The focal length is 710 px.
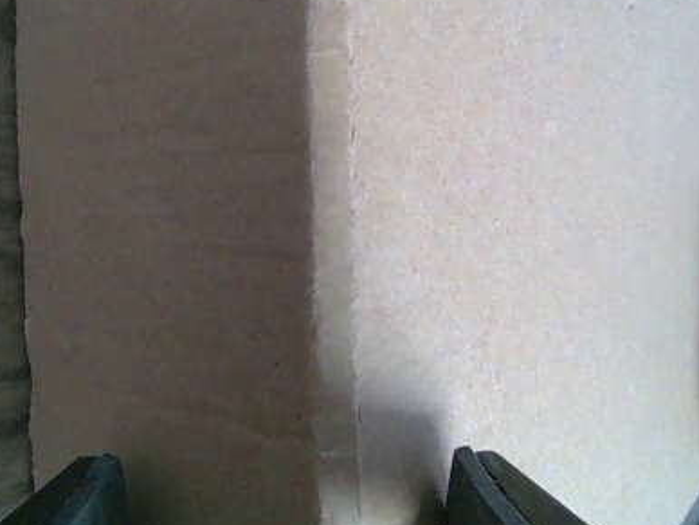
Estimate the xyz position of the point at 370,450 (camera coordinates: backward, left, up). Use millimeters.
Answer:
(-79, -2, -21)

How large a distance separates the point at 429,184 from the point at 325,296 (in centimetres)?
2.6

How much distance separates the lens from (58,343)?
10.1cm

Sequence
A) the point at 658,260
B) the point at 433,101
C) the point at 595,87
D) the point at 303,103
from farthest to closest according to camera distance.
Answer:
1. the point at 658,260
2. the point at 595,87
3. the point at 433,101
4. the point at 303,103

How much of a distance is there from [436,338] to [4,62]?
0.258 ft

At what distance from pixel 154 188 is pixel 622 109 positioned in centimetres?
11.8

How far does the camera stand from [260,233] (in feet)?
0.24

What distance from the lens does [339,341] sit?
2.91 inches

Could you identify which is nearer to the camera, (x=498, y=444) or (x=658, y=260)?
(x=498, y=444)

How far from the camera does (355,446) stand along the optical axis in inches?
3.00

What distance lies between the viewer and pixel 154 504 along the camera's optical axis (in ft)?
0.29

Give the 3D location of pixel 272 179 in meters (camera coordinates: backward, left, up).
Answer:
(-0.072, 0.008, 0.009)

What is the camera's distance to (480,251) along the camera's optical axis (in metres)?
0.10

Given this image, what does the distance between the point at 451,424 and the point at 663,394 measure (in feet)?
0.41

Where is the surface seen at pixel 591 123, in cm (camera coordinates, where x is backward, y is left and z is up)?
(-14.4, -4.8, 2.8)

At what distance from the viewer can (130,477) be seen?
0.09 metres

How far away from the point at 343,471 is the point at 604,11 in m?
0.12

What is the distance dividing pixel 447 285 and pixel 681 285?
14.2 cm

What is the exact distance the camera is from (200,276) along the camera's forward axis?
7.9 centimetres

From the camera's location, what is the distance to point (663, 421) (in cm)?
19.8

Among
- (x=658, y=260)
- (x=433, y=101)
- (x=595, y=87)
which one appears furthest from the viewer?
(x=658, y=260)

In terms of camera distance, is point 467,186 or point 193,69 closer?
point 193,69

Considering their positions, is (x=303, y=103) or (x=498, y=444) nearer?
(x=303, y=103)
